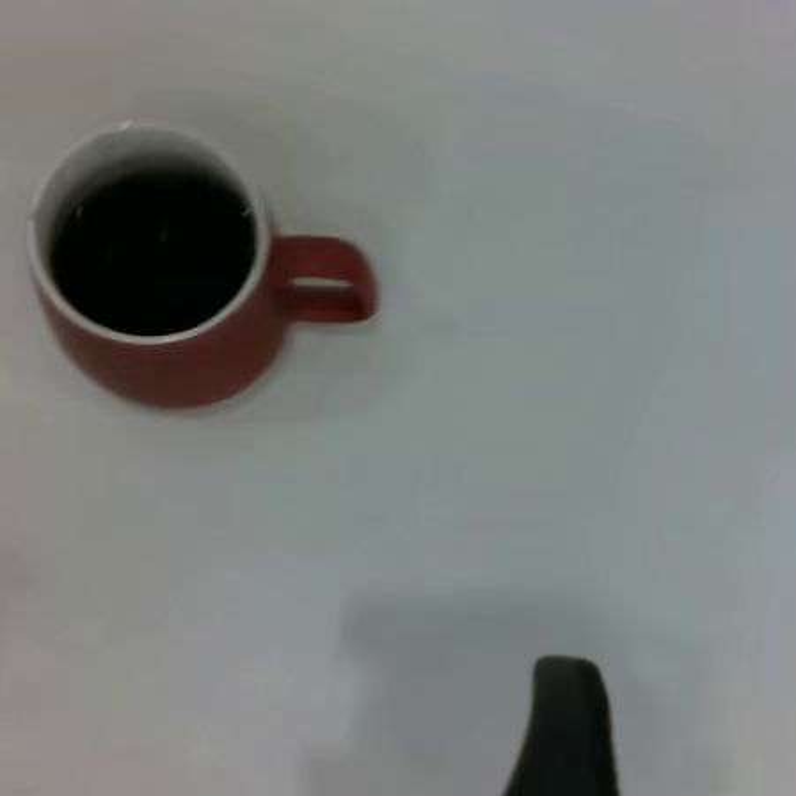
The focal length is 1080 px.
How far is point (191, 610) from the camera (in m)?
0.435
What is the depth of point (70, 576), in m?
0.432
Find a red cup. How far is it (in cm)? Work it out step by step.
Pixel: (198, 365)
Edges: (43, 182), (278, 350)
Size in pixels = √((278 − 43)² + (350 − 182)²) = 289 px
Real size ≈ 10.6 cm
Distance = focal length × real size / size in pixels = 1080 × 10.6 / 289 = 39.6 cm
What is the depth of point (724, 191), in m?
0.515
